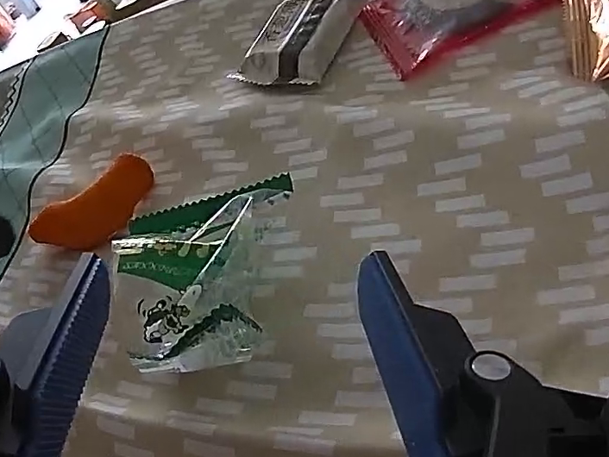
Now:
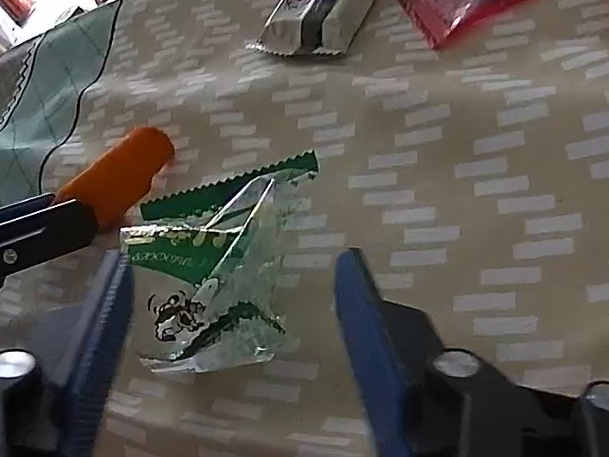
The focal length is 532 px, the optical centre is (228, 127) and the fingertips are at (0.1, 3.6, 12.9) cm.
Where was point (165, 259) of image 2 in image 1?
[153, 268]
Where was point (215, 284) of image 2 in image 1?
[199, 290]
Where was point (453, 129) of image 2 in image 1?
[416, 152]
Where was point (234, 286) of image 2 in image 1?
[216, 291]
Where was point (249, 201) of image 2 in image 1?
[229, 217]
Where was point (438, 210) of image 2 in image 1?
[402, 225]
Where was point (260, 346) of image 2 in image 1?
[240, 346]
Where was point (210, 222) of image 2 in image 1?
[194, 235]
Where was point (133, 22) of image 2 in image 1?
[118, 51]
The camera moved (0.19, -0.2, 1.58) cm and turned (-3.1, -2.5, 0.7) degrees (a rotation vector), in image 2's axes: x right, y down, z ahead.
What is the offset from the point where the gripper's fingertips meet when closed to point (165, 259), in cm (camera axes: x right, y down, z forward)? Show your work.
Same point in image 1: (153, 268)
Lens distortion: small
Without the rotation = (153, 268) rotated by (3.1, 2.5, -0.7) degrees = (179, 238)
Disparity in y = 238 - 259 = -21 px
Pixels from centre = 238 - 127 = 111 px
Depth = (focal length × move down - pixels from centre × move ahead) / disparity = (532 × (-0.2) - 111 × 1.58) / (-21) = (-106.4 - 175.38) / (-21) = -281.78 / (-21) = 13.4 cm
Right of the camera = (x - centre x) × depth / focal length = (165 - 228) × 13.4 / 532 = -1.6 cm
Down from the camera = (y - centre y) × depth / focal length = (259 - 127) × 13.4 / 532 = 3.3 cm
From the fingertips = (right, down, depth) - fingertips = (-1.6, 3.3, 13.4) - (0.1, 3.6, 12.9) = (-1.7, -0.3, 0.5) cm
Would the fingertips close on that exact spot? maybe
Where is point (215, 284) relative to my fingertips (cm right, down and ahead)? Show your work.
Same point in image 1: (199, 290)
Lens distortion: small
Without the rotation = (199, 290) rotated by (3.1, 2.5, -0.7) degrees = (224, 259)
Disparity in y = 259 - 284 = -25 px
Pixels from centre = 259 - 127 = 132 px
Depth = (focal length × move down - pixels from centre × move ahead) / disparity = (532 × (-0.2) - 132 × 1.58) / (-25) = (-106.4 - 208.56) / (-25) = -314.96 / (-25) = 12.6 cm
Right of the camera = (x - centre x) × depth / focal length = (215 - 228) × 12.6 / 532 = -0.3 cm
Down from the camera = (y - centre y) × depth / focal length = (284 - 127) × 12.6 / 532 = 3.7 cm
From the fingertips = (right, down, depth) - fingertips = (-0.3, 3.7, 12.6) - (0.1, 3.6, 12.9) = (-0.4, 0.1, -0.3) cm
Would the fingertips close on that exact spot? yes
